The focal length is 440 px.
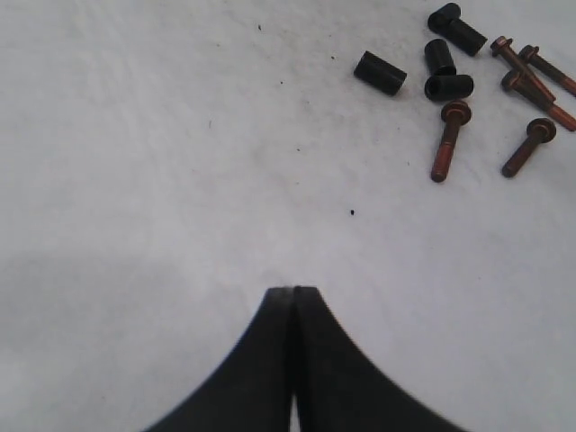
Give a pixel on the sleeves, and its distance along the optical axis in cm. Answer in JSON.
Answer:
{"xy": [380, 73], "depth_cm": 30.4}

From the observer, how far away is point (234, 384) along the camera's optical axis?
0.239ft

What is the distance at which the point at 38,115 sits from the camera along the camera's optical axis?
0.208 m

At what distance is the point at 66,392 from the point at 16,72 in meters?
0.155

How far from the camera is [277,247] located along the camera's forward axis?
0.687 feet

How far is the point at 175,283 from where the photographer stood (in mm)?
183

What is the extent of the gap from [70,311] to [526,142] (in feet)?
1.001

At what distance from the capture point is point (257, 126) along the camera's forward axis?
253 millimetres

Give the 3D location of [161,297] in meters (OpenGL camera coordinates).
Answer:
(-0.051, -0.040, -0.177)

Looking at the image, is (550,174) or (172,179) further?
(550,174)

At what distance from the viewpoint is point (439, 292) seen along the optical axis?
0.226m

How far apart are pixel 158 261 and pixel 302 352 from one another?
0.359ft

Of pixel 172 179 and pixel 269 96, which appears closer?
pixel 172 179

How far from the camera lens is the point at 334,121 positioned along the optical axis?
27.7 centimetres

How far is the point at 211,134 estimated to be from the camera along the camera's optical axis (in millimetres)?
237

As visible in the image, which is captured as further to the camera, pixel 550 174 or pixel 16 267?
pixel 550 174

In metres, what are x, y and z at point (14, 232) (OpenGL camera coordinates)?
(-0.106, -0.014, -0.174)

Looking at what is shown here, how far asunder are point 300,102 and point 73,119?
0.129 metres
